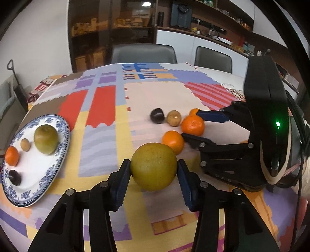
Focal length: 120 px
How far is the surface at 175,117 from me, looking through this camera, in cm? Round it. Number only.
20
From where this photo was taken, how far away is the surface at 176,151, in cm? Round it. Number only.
16
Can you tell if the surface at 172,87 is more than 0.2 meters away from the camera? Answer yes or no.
Yes.
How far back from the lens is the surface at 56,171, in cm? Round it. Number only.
12
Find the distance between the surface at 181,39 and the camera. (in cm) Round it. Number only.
85
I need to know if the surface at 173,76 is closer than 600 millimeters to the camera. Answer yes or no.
Yes.
